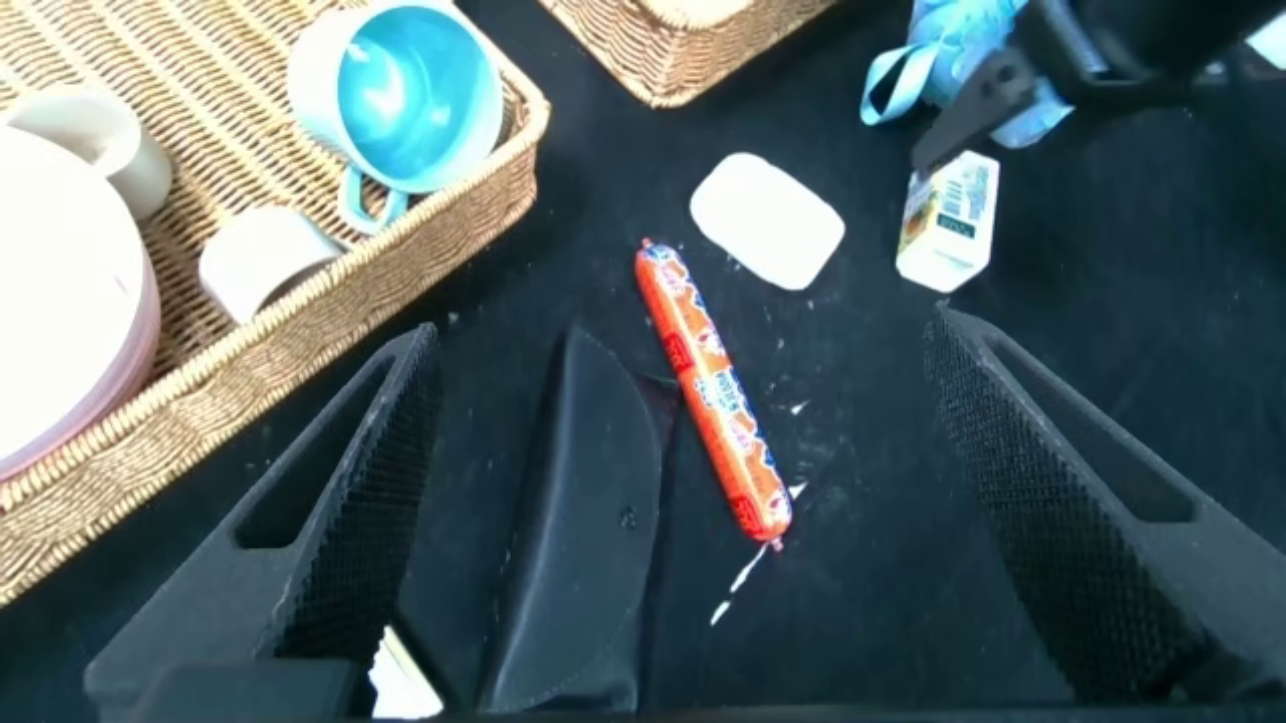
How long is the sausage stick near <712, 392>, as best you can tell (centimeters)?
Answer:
It's about 16.9 centimeters long.
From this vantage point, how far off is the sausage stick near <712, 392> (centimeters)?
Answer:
Roughly 32.5 centimeters.
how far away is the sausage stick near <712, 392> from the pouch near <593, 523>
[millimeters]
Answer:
I'd say 90 millimeters.
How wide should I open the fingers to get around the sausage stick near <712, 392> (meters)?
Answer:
It's about 0.027 meters across.
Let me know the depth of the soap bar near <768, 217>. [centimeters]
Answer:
The depth is 38.9 centimeters.
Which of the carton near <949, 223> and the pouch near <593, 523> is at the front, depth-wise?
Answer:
The pouch is closest.
